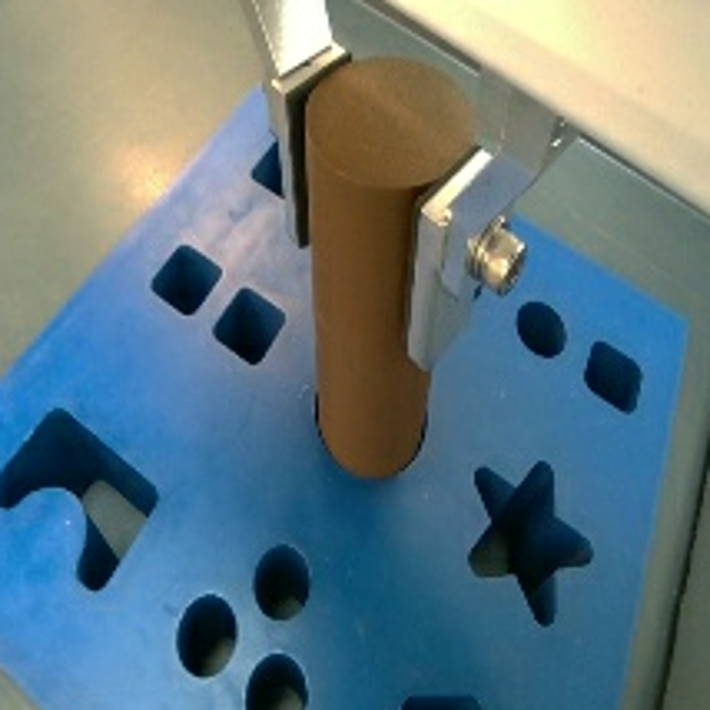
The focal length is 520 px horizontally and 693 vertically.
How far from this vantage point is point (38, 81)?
33.1cm

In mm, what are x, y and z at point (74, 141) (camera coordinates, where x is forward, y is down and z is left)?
(313, -98, 171)

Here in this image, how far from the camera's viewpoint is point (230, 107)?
339 millimetres

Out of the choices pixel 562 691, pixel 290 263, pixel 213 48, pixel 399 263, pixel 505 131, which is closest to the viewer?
pixel 505 131

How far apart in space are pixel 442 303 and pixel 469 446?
8.7cm

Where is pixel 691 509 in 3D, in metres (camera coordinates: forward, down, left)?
(0.253, 0.057, -0.166)

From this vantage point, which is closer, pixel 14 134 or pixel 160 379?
pixel 160 379

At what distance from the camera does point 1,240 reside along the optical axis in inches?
10.91

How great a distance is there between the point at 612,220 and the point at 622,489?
0.592ft

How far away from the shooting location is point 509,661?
167 mm

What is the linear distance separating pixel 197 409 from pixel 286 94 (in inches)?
4.03

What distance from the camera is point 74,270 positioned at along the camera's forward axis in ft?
0.90

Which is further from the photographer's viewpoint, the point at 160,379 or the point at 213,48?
the point at 213,48

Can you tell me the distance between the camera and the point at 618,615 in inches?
6.97

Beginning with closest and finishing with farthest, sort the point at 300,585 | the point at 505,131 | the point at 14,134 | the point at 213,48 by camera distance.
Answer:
the point at 505,131, the point at 300,585, the point at 14,134, the point at 213,48

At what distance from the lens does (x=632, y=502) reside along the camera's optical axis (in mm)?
196

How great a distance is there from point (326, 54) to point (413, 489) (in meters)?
0.11

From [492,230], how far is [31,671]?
0.16m

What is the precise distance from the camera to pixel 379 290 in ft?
0.42

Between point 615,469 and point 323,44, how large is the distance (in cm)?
15.9

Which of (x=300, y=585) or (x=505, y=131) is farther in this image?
(x=300, y=585)

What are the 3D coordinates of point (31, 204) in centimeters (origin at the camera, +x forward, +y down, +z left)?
(29.0, -6.4, 18.3)

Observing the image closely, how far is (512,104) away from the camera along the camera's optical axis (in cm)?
9.8
